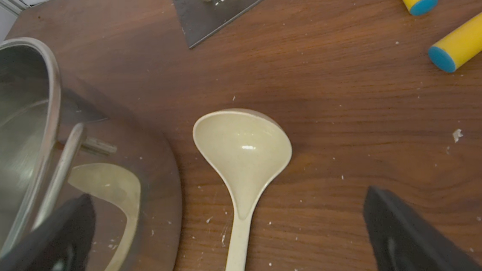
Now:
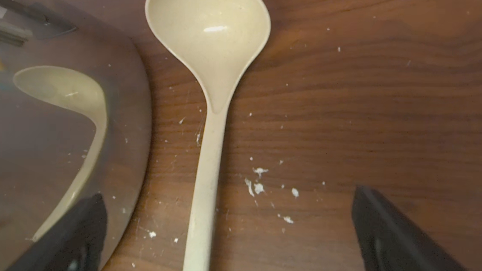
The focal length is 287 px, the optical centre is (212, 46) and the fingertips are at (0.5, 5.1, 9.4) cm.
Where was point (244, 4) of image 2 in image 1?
[270, 132]
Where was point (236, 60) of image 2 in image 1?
[260, 174]
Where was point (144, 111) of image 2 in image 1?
[174, 207]
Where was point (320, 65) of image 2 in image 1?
[327, 188]
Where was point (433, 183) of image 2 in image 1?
out of view
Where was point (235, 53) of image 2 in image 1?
[260, 168]
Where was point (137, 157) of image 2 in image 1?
[167, 251]
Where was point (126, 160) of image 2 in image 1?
[153, 252]
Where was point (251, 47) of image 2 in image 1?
[273, 165]
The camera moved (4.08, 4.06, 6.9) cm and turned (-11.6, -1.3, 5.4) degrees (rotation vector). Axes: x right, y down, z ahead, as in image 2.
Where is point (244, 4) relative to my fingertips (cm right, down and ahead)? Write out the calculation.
Match in image 1: (270, 132)
Lens distortion: small, but non-square pixels can throw off triangulation
Estimated depth ≈ 20.5 cm
Right of the camera ≈ 2.3 cm
Down from the camera ≈ -2.8 cm
From the fingertips = (right, down, depth) - fingertips = (2.3, -2.8, 20.5) - (0.5, 5.1, 9.4) = (1.8, -7.9, 11.1) cm
Between the fingers? no
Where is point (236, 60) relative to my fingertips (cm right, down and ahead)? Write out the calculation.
Match in image 1: (260, 174)
Lens distortion: small, but non-square pixels can throw off triangulation
Estimated depth ≈ 22.0 cm
Right of the camera = (x - centre x) · depth / focal length = (236 - 212) · 22.0 / 287 = 1.8 cm
Down from the camera = (y - centre y) · depth / focal length = (60 - 46) · 22.0 / 287 = 1.1 cm
From the fingertips = (right, down, depth) - fingertips = (1.8, 1.1, 22.0) - (0.5, 5.1, 9.4) = (1.3, -4.0, 12.6) cm
Between the fingers? no
